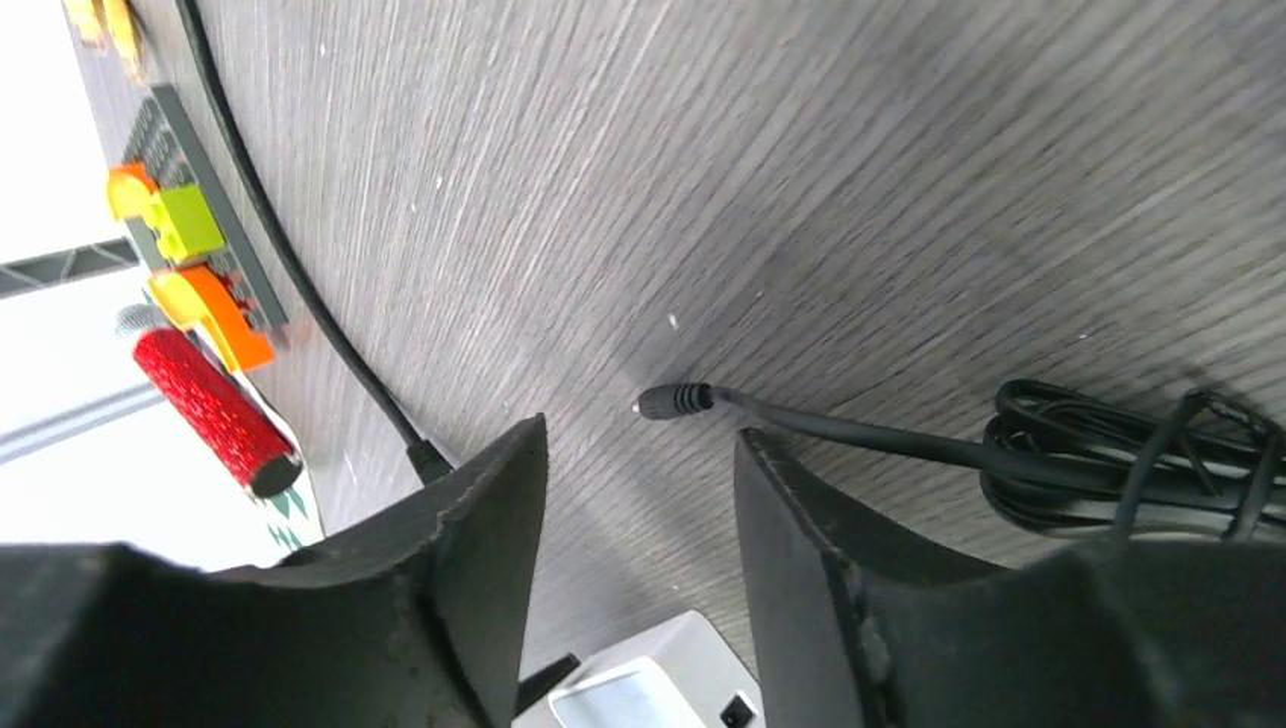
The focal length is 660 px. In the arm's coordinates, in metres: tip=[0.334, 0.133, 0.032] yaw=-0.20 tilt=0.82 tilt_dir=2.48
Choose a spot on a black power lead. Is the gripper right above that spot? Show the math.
Black power lead: at (1091, 469)
Spot straight below the gripper: (683, 408)
Gap right in the picture ≈ 0.080 m
Gap up in the picture ≈ 0.032 m, after correcting for the viewing angle (in raw pixels, the point is below the landing spot)
Picture right, in the arm's axes = (cos(yaw), sin(yaw)) = (cos(-0.20), sin(-0.20)) = (0.980, -0.199)
Picture up, in the arm's axes = (-sin(yaw), cos(yaw)) = (0.199, 0.980)
Move = gap right · picture right + gap up · picture up = 0.080 · (0.980, -0.199) + 0.032 · (0.199, 0.980) = (0.085, 0.015) m
Target = tip + move = (0.334, 0.133) + (0.085, 0.015) = (0.419, 0.148) m
Length of the move = √(0.085² + 0.015²) = 0.086 m
Lined up (within 0.02 m)? 0.086 ≥ 0.02, so no
